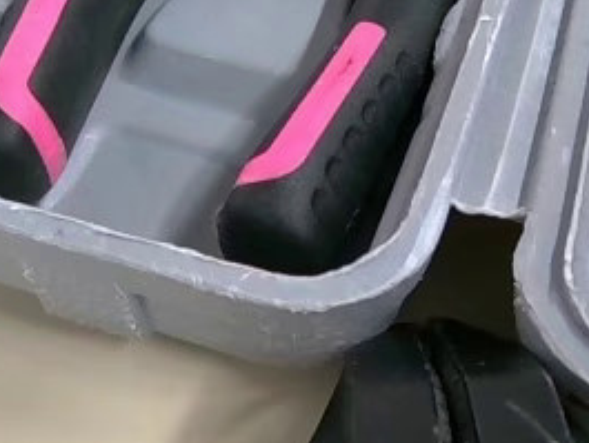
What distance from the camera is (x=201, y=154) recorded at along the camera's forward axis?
4.34 inches

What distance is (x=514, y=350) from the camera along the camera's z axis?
7.3 cm

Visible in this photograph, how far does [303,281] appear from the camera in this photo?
0.076 m

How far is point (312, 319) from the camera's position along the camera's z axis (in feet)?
0.250

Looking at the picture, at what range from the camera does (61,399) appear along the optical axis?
99 mm

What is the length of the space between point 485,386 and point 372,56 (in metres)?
0.042

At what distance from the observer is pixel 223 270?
7.6 cm

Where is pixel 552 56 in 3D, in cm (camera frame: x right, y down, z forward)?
(2.7, -1.7, 9.1)

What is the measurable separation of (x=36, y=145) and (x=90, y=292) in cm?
2.1

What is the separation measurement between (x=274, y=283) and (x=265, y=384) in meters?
0.025

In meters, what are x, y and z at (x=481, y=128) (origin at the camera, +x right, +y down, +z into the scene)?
(0.018, -0.009, 0.085)

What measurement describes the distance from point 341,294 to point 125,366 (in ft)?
0.116

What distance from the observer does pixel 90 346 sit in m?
0.102

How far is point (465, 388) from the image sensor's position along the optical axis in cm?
6.9

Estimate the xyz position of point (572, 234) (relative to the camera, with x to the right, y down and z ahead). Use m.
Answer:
(0.025, 0.001, 0.078)

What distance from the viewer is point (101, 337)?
10.2 centimetres

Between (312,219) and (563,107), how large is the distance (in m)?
0.027

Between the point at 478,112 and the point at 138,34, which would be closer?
the point at 478,112

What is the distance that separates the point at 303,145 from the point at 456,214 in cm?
1.8
